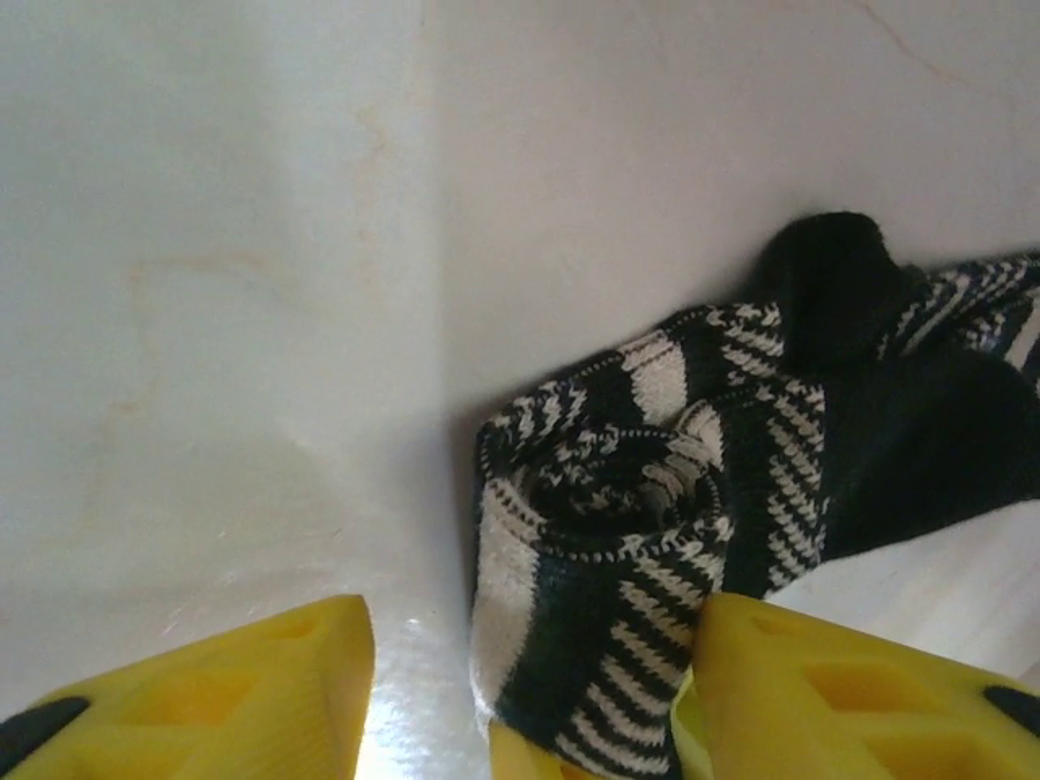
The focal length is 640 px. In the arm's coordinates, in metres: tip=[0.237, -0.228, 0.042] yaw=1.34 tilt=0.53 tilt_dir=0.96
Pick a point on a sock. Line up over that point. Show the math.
Sock: at (850, 410)
Where the gripper would land: (510, 594)
Offset right in the image: about 0.080 m
Offset up in the image: about 0.002 m
Image right, in the arm's axes = (cos(yaw), sin(yaw)) = (cos(1.34), sin(1.34)) = (0.229, 0.973)
Image up, in the arm's axes = (-sin(yaw), cos(yaw)) = (-0.973, 0.229)
Move = offset right * image right + offset up * image up = 0.080 * (0.229, 0.973) + 0.002 * (-0.973, 0.229) = (0.016, 0.078) m
Target = tip + move = (0.237, -0.228) + (0.016, 0.078) = (0.253, -0.150) m
Length of the move = sqrt(0.016^2 + 0.078^2) = 0.080 m
Lined up already (within 0.02 m)? 0.080 >= 0.02, so no
